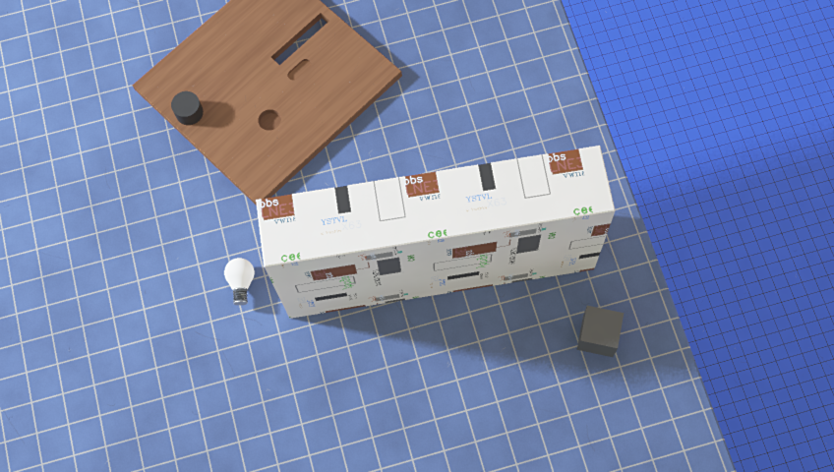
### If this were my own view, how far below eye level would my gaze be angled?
70 degrees

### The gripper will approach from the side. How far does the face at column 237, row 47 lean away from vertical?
90 degrees

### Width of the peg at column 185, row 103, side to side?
24 millimeters

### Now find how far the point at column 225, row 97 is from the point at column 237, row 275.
168 millimeters

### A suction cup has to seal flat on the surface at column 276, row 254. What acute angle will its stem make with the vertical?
0 degrees

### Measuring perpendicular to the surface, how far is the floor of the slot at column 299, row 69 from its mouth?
3 millimeters

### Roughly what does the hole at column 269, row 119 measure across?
20 millimeters

